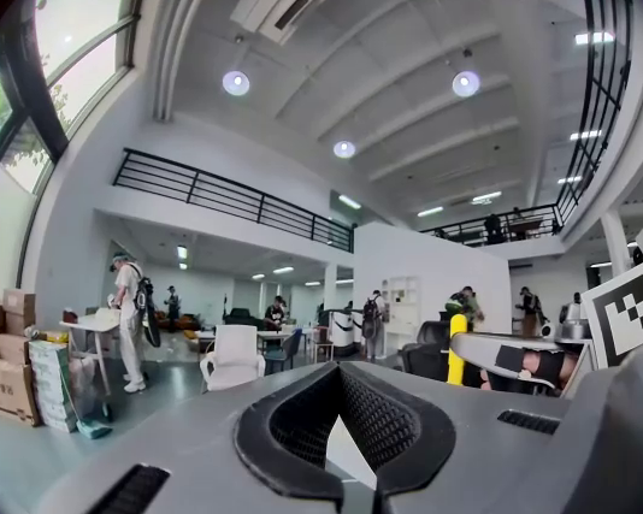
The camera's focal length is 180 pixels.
I'd like to know the distance between pixel x=167, y=297 and pixel x=240, y=315. (in feet) -> about 16.2 ft
Give the depth of pixel x=394, y=172 relative to the camera. (in feet) -> about 20.1 ft
Is pixel x=257, y=204 less than 10 ft out from the lens? -> no
